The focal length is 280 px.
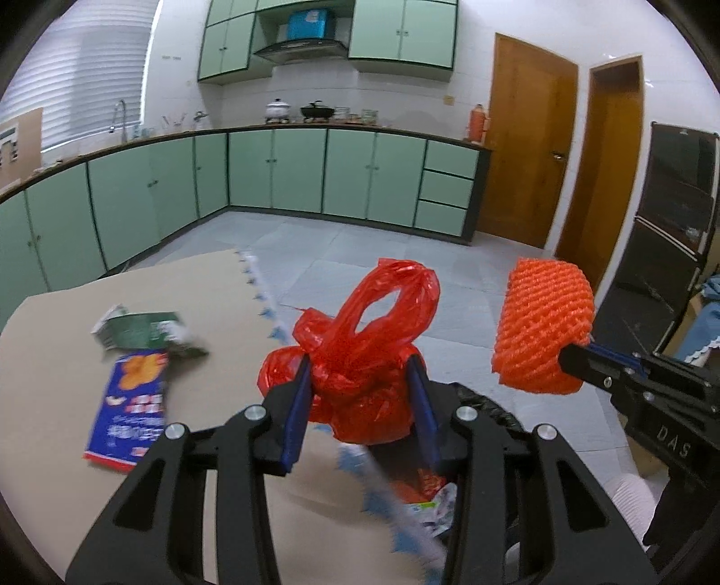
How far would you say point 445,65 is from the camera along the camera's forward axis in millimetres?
1415

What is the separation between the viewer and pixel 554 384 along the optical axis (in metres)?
0.135

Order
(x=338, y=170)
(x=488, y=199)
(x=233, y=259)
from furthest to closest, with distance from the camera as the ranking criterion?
(x=488, y=199), (x=338, y=170), (x=233, y=259)

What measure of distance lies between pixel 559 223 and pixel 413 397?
286.6 cm

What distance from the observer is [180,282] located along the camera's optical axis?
1.090ft

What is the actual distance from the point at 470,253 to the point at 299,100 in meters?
2.095

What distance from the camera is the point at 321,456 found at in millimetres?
169

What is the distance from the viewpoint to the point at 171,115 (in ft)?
5.294

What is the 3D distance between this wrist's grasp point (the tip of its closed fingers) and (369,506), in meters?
0.102

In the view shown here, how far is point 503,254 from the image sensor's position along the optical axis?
78.30 inches

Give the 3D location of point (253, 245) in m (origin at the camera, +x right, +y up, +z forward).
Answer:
(-0.701, 0.321, 1.669)

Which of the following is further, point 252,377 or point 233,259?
point 233,259

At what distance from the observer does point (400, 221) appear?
2.040 metres

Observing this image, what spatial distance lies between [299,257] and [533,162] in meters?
2.221

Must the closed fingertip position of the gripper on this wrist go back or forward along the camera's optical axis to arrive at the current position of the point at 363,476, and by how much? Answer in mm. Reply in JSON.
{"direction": "forward", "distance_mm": 29}

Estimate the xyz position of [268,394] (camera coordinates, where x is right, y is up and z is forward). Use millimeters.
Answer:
(-32, -34, 87)

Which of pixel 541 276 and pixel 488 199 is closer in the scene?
pixel 541 276

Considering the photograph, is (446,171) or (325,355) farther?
(446,171)

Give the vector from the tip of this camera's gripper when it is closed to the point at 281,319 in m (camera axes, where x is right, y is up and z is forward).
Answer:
(-0.087, 0.009, 0.159)

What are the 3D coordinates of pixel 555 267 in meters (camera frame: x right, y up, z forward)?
(0.151, 0.022, 0.178)

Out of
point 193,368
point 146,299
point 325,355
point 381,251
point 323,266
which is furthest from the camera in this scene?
point 381,251

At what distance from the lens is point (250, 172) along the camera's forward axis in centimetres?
206.3

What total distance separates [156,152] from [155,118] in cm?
73.0

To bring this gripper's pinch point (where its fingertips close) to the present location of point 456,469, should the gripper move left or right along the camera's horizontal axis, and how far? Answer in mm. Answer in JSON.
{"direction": "right", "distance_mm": 25}

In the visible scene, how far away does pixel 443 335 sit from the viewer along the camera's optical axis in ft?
3.608

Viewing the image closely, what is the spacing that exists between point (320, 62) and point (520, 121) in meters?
1.916

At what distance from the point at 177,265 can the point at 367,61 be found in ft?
6.898
